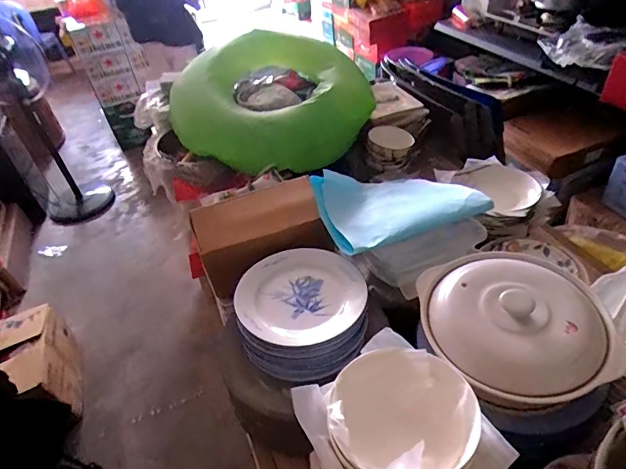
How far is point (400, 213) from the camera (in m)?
0.728
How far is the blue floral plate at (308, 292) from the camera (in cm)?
65.1
